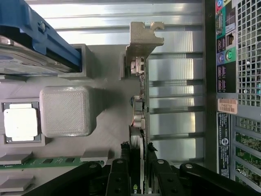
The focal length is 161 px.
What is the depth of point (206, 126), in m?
0.23
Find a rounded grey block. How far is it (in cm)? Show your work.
Location: (67, 110)
Endpoints: (68, 86), (70, 136)
Apparent span = sqrt((70 - 68)^2 + (136 - 86)^2) = 50 px
Actual span: about 2.8 cm
Distance = focal length * actual span / apparent span = 161 * 2.8 / 50 = 9.0 cm
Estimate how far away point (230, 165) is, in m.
0.23
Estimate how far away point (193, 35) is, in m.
0.23
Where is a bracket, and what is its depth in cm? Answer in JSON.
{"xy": [143, 40], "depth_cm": 10.6}
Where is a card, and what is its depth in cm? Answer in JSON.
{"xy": [141, 102], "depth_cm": 15.1}
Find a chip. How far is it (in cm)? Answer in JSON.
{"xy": [21, 122], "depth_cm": 20.8}
